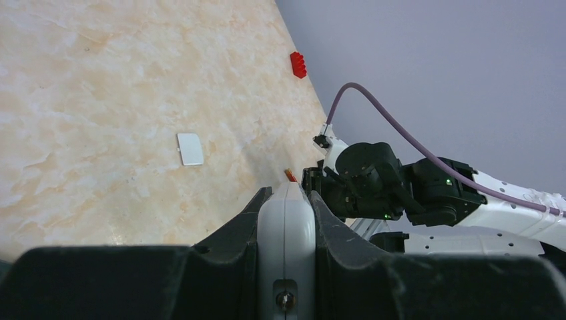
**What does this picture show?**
A robot's gripper is seen from above a pale, marbled tabletop with a small white rectangular object and a small red object on it, and another robot arm reaches in from the right.

**need width of the object seen at (191, 149)
Measure in cm. Reply in plain English.**
Maybe 3.5 cm.

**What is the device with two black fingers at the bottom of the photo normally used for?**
It is used for grasping and holding things.

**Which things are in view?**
Gripper, second robot arm, purplish cable, marbled tabletop, white rectangular object, small red object

